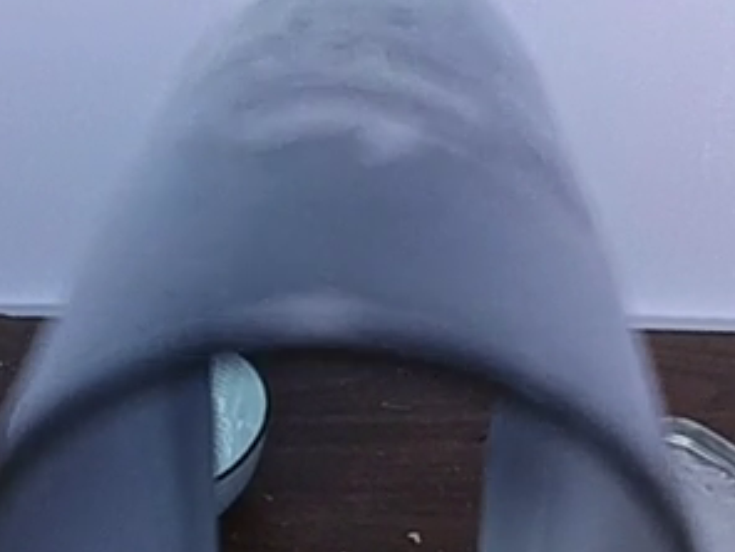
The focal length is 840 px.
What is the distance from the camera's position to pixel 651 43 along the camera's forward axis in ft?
1.402

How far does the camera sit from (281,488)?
0.377m

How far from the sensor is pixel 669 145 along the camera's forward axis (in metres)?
0.456

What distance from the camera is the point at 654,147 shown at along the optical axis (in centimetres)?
45.7

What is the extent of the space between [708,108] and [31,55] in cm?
38.2

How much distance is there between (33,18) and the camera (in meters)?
0.435

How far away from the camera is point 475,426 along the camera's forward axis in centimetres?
41.2

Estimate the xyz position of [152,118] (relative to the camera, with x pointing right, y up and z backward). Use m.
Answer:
(-0.121, 0.091, -0.464)

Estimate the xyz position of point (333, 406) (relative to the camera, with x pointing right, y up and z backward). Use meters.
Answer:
(-0.017, -0.067, -0.427)

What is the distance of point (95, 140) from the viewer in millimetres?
472

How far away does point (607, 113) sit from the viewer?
0.449m

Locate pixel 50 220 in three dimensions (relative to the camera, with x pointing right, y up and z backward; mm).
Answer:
(-196, 38, -499)

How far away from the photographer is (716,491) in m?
0.364
